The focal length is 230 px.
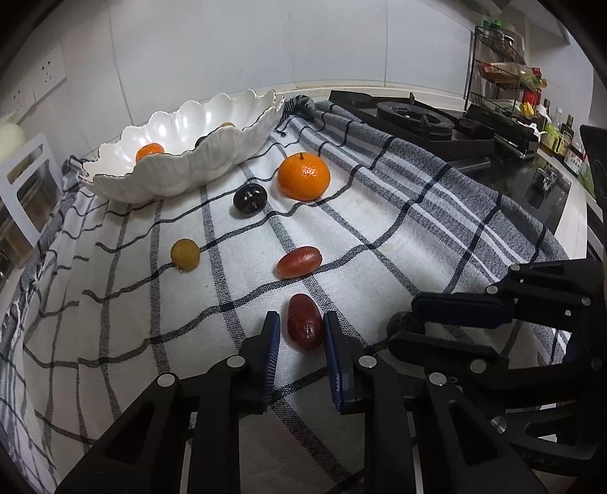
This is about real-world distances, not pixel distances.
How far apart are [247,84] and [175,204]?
31.6cm

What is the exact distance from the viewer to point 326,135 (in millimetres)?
284

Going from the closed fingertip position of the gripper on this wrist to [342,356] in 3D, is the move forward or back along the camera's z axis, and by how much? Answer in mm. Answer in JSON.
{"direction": "back", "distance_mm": 48}

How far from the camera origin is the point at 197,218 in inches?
7.70

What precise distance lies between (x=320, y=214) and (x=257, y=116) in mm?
224

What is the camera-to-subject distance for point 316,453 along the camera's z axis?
8.2cm

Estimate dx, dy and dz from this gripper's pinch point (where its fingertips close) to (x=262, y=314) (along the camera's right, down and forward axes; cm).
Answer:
(-2.2, -0.2, 0.3)

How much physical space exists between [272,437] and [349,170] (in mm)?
220

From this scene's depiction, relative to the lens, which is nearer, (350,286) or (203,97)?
(350,286)

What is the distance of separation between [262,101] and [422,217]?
0.279m

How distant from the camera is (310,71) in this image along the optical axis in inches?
14.86

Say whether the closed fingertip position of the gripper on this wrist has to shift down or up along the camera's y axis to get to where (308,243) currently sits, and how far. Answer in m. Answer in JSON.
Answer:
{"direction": "up", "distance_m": 0.045}

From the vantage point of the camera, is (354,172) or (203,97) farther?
(203,97)

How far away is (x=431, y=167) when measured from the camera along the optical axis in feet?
0.609

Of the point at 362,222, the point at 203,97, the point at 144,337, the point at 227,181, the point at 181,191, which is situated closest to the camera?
the point at 144,337

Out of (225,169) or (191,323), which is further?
(225,169)

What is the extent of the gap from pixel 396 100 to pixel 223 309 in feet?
1.389

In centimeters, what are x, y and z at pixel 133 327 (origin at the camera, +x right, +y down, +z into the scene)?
(-11.6, 4.8, 12.6)

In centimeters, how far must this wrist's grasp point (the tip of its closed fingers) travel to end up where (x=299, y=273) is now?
2.9

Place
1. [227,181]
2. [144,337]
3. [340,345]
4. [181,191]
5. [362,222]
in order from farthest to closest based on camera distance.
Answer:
[227,181], [181,191], [362,222], [144,337], [340,345]

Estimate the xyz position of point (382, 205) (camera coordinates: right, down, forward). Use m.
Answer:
(0.070, -0.045, 0.188)

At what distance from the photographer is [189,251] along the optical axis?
0.151 meters

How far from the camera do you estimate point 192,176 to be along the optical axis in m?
0.192

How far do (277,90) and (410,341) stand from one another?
1.609ft

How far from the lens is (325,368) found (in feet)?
0.367

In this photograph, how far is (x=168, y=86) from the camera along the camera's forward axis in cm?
28.6

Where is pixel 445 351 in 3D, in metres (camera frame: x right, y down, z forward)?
(0.062, 0.040, 0.080)
